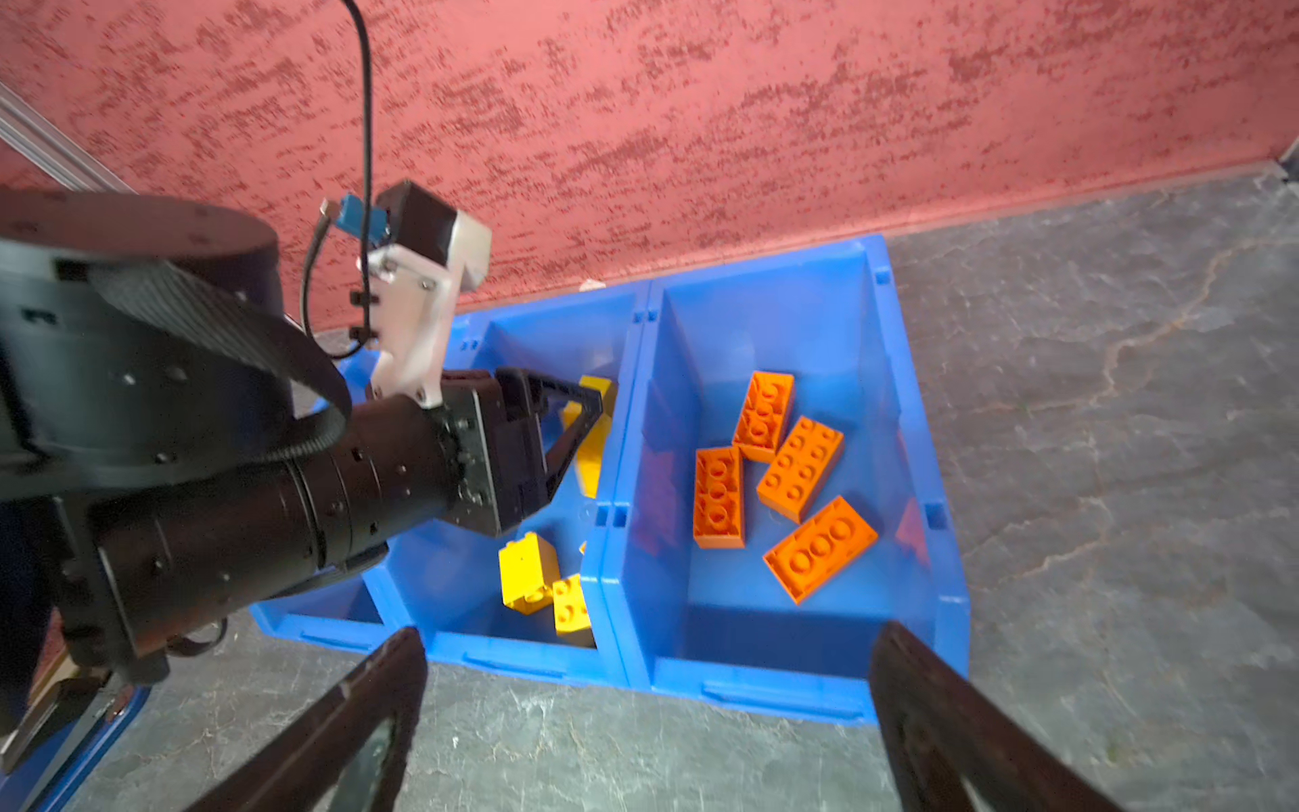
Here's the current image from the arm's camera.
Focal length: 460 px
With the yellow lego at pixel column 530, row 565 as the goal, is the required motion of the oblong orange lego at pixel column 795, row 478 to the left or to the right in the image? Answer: left
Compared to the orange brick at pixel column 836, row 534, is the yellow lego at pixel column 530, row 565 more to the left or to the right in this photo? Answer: left
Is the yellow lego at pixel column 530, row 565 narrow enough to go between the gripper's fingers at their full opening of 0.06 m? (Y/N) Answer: Y
